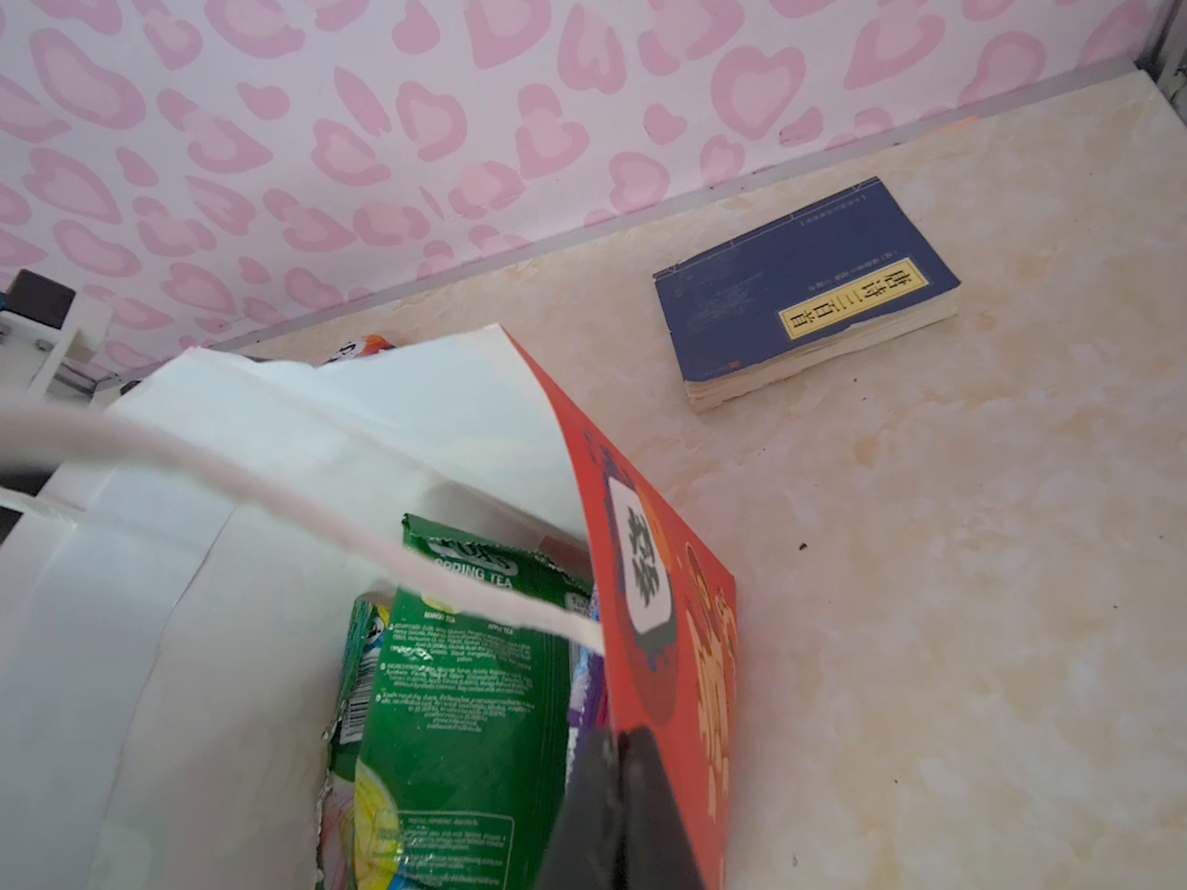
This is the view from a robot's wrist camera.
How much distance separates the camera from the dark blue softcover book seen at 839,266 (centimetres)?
Roughly 41.2 centimetres
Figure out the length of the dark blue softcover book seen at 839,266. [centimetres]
Roughly 18.4 centimetres
